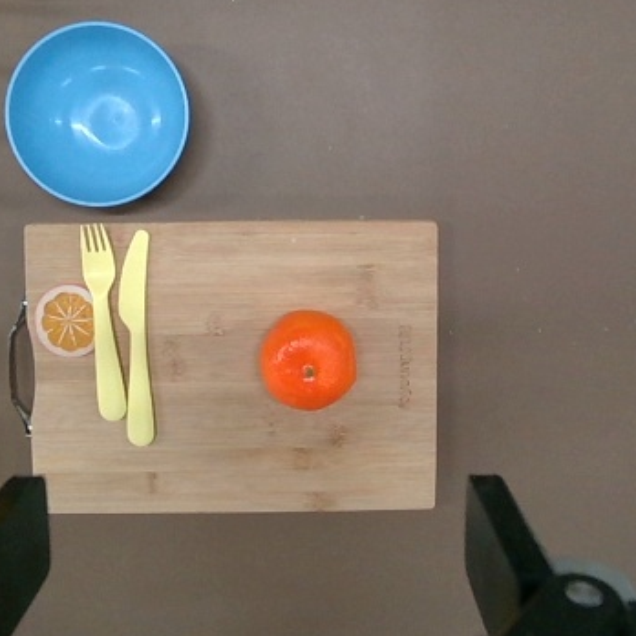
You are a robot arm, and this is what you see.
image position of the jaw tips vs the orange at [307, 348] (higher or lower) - lower
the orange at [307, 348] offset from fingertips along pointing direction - 34.6 centimetres
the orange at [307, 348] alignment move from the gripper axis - right by 1.3 centimetres; down by 5.8 centimetres
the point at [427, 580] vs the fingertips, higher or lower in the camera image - lower
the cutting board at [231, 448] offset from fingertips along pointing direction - 39.7 centimetres
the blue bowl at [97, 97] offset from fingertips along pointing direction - 40.2 centimetres
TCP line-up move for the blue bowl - left by 15.2 centimetres; up by 12.6 centimetres
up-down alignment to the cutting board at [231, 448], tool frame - down by 15.5 centimetres
